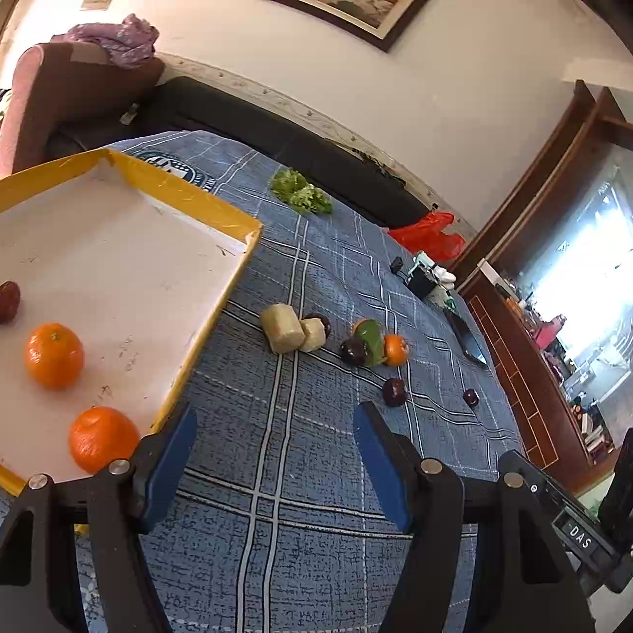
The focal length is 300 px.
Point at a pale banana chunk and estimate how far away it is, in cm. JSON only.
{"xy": [281, 324], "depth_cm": 24.1}
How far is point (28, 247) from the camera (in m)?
0.173
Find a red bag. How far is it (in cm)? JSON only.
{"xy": [421, 236], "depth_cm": 119.1}
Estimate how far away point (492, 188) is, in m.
1.464
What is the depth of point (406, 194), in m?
1.481
